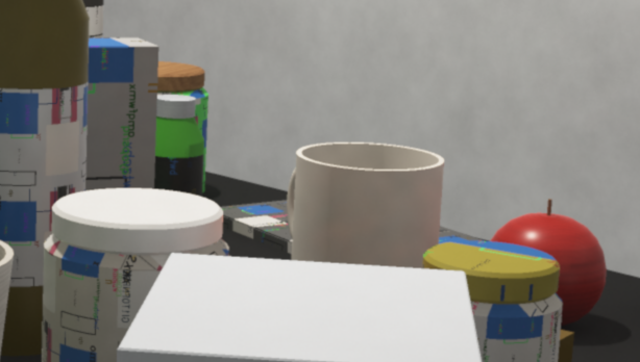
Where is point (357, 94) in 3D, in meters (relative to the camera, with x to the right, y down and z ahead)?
(0.035, -0.083, 1.497)

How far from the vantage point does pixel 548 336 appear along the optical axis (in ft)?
2.42

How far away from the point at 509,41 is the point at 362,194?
48.0 centimetres

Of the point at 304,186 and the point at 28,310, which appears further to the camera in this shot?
the point at 304,186

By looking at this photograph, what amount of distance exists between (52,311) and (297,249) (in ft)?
0.84

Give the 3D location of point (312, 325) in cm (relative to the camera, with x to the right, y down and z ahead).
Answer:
(-0.3, 5.6, 61.1)

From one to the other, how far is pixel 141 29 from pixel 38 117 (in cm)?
86.6

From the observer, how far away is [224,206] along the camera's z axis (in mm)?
1220

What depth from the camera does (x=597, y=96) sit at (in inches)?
51.88

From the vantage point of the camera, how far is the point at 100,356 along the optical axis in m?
0.72

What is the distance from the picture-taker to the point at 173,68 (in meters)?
1.27

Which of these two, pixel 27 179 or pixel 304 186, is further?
pixel 304 186

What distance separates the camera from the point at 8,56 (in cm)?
83.0

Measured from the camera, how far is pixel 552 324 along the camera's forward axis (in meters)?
0.74

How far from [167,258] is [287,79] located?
846mm

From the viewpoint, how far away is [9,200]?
846mm

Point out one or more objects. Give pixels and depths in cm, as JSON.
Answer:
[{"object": "mug", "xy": [364, 204], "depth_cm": 93.3}]
